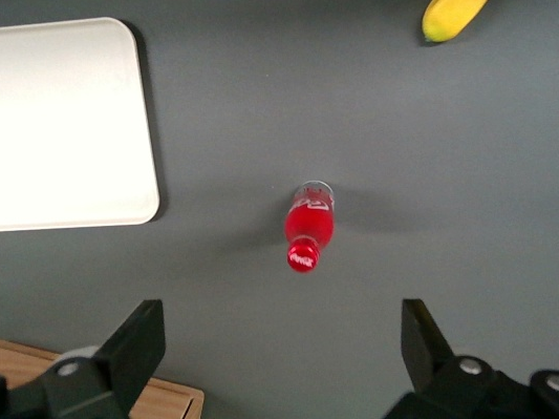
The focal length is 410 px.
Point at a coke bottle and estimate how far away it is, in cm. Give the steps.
Location: (309, 224)
Opposite edges: (285, 227), (332, 227)
Size in the image = 332 - 285 = 47 px
Real size ≈ 4.7 cm
Distance = focal length · real size / size in the image = 410 · 4.7 / 47 = 41.0 cm
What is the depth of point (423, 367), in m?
0.109
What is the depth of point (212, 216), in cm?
54.6
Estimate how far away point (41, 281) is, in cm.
58.1
